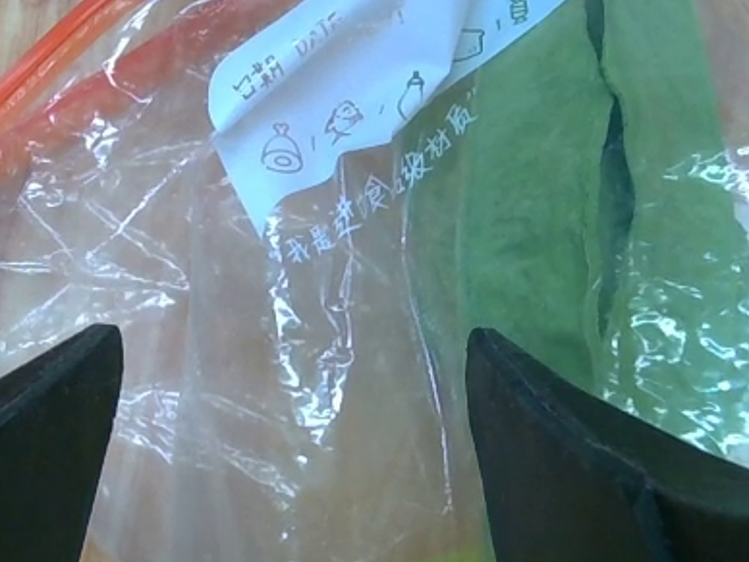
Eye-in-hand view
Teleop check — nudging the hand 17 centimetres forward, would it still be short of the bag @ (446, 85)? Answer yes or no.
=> no
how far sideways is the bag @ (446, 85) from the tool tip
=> right 3.7 centimetres
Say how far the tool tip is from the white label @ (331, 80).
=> approx. 6.9 centimetres
